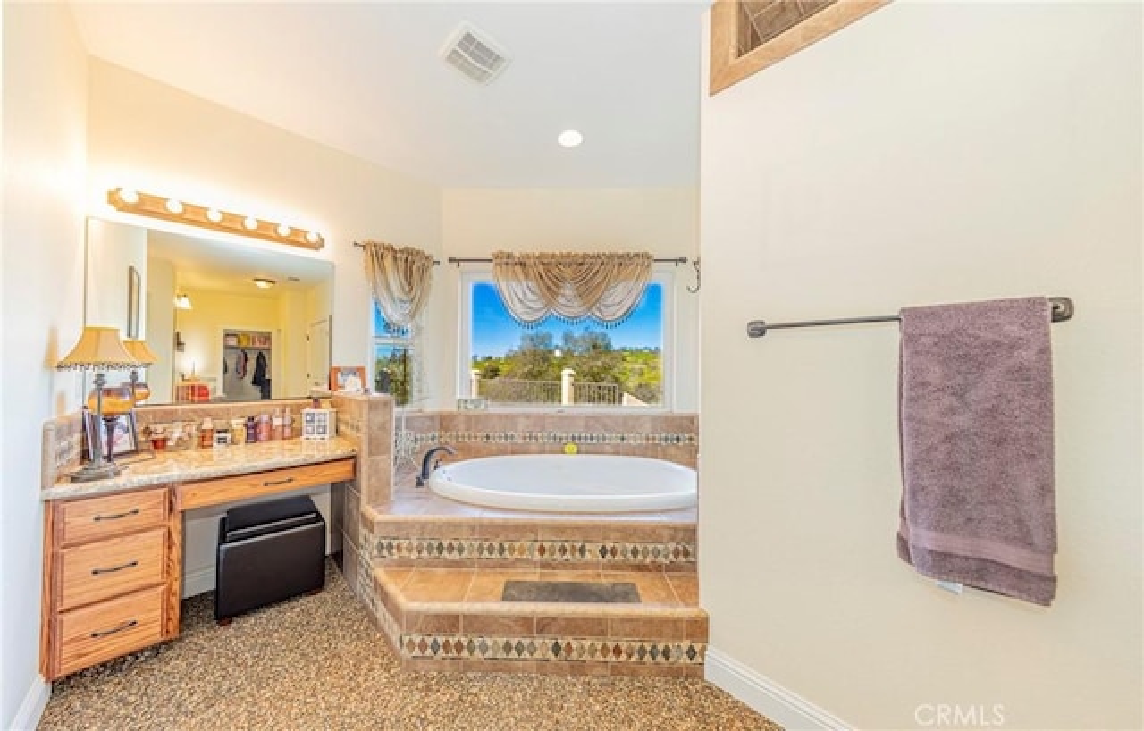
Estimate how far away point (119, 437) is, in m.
1.97
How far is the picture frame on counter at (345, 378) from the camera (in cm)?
281.1
